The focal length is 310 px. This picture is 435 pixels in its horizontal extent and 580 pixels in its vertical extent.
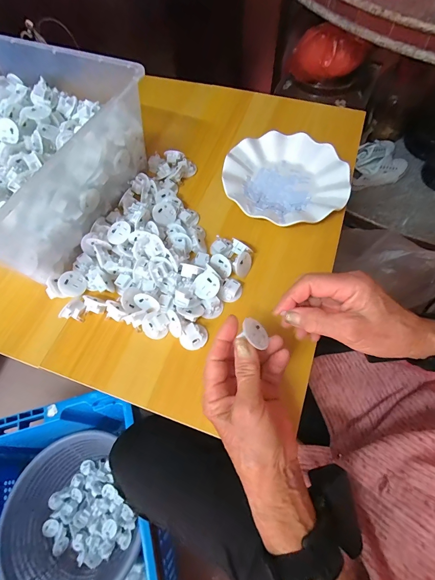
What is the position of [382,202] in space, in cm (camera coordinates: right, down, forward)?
(57.0, -30.3, 105.7)

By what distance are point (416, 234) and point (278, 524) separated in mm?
1060

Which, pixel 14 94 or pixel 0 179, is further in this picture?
pixel 14 94

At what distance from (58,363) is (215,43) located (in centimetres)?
109.9

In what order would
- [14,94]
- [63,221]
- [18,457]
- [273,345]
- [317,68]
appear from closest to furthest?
[273,345] → [63,221] → [14,94] → [18,457] → [317,68]

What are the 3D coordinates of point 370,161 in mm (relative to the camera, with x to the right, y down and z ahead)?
(551, -463, 1101)

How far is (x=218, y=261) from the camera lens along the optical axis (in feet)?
1.283

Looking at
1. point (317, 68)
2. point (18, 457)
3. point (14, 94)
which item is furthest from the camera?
point (317, 68)

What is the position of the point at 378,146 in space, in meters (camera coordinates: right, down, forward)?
(0.593, -0.529, 1.124)

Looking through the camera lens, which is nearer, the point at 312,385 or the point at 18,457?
the point at 312,385

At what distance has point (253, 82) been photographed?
109.9 centimetres

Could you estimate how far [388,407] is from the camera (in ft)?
1.326

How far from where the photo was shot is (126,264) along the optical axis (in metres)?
0.393

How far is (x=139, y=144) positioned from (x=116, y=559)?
2.632 feet

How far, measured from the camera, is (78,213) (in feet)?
1.276

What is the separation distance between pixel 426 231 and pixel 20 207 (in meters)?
1.136

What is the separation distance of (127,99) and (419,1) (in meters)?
0.688

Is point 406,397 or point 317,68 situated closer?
point 406,397

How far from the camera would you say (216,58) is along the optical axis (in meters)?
1.021

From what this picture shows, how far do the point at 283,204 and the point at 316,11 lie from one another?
2.348 ft

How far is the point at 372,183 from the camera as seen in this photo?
109.1 centimetres

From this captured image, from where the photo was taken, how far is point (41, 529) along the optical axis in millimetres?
663

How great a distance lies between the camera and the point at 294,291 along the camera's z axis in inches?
11.36
